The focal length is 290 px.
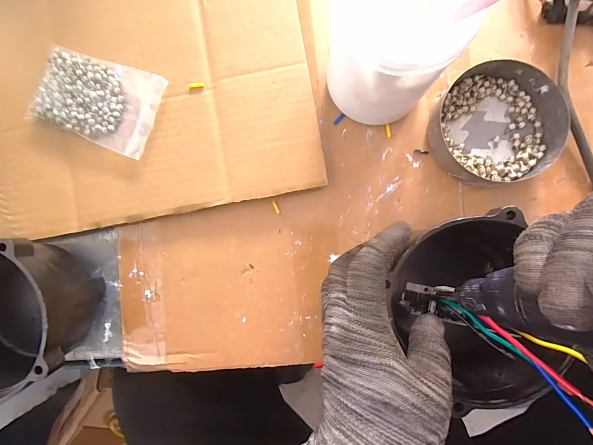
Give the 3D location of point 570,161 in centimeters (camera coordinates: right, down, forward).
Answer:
(25.6, -5.7, 27.0)

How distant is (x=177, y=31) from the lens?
0.927 ft

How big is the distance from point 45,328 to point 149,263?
9.1 cm

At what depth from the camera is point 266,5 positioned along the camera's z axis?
277 millimetres

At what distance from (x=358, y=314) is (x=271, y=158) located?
6.27 inches

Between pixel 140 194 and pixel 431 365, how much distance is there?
0.285 meters

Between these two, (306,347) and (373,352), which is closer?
(373,352)

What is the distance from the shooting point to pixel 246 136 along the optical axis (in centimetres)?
27.6

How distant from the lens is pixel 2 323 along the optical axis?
0.950 ft

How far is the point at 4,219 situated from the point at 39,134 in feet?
0.304

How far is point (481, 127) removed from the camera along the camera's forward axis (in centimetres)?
27.5

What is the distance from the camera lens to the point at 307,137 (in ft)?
0.882

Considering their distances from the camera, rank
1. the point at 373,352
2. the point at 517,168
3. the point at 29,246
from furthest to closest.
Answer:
1. the point at 517,168
2. the point at 29,246
3. the point at 373,352

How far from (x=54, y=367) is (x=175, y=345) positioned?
0.091 m

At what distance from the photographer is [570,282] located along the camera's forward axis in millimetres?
114

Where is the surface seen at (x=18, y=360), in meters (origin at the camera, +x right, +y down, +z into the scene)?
(-0.276, 0.137, 0.285)

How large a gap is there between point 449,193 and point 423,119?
0.250ft

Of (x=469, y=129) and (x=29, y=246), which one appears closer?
(x=29, y=246)

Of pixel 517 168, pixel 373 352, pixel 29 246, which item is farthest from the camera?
pixel 517 168

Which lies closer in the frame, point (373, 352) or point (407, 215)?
point (373, 352)

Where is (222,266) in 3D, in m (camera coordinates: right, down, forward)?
(-0.072, 0.043, 0.280)

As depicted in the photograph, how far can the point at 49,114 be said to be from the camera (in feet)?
0.901

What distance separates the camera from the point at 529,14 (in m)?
0.281
